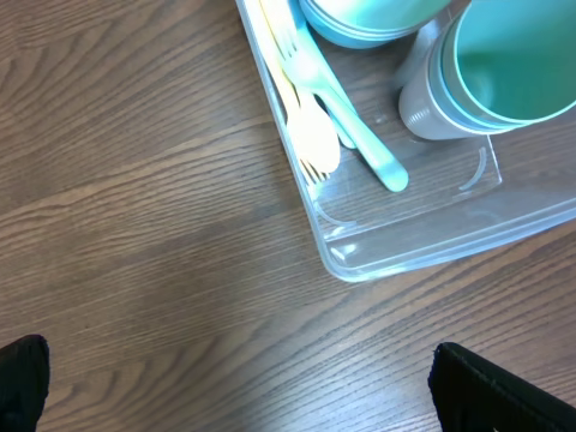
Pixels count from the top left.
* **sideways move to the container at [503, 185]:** 21.3 centimetres to the right
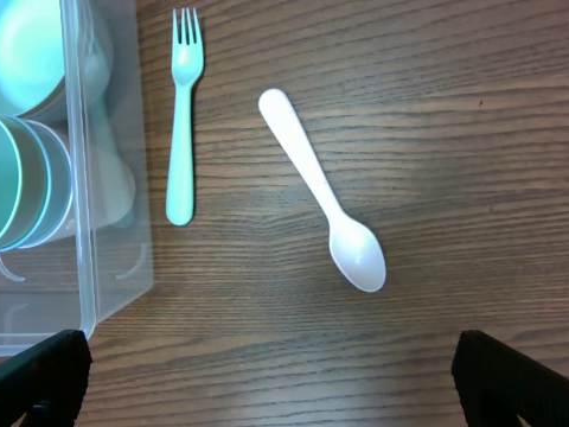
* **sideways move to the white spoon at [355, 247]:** 6.1 centimetres to the right
